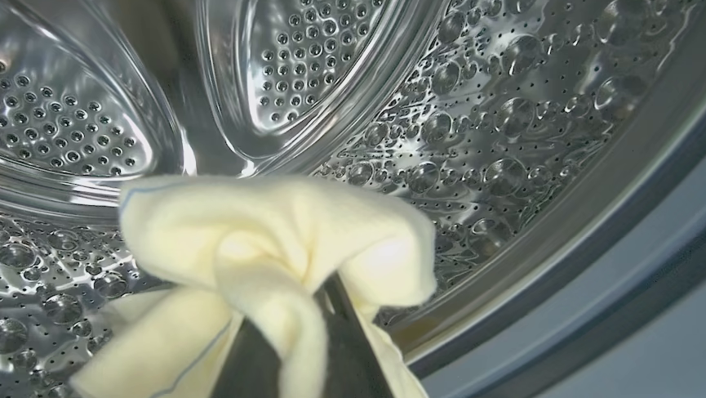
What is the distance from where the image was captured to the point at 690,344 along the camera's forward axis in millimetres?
120

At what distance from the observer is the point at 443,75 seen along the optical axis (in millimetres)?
324

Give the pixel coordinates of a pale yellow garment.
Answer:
[268,242]

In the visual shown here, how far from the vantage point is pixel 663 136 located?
0.450ft

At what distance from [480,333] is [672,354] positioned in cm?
5.7

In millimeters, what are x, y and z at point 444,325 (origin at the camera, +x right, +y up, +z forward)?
(37, -51, 167)

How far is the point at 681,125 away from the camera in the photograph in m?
0.132

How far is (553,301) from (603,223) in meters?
0.031

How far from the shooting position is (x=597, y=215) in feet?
0.478

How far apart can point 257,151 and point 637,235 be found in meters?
0.307

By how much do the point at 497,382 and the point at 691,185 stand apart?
88mm

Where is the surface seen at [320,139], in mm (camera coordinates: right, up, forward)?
(-31, 56, 377)

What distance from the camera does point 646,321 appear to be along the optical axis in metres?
0.129

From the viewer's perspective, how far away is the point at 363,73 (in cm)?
36.0

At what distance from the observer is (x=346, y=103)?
36.6 cm
